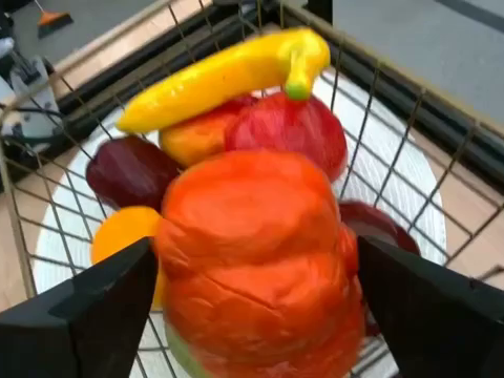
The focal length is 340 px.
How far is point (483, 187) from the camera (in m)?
0.247
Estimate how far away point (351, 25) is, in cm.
157.3
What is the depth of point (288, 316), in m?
0.084
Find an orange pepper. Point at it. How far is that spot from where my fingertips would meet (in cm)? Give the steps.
Where the fingertips would meet: at (255, 249), depth ≈ 10.9 cm
Orange pepper: at (252, 261), depth ≈ 8.8 cm
Forward = object depth - fingertip depth = 8.8 - 10.9 = -2.1 cm
Right of the fingertips ≈ -0.3 cm
Down from the fingertips ≈ 0.0 cm
Total distance = √(forward² + right² + down²) = √((-2.1)² + (-0.3)² + 0.0²) = 2.1 cm
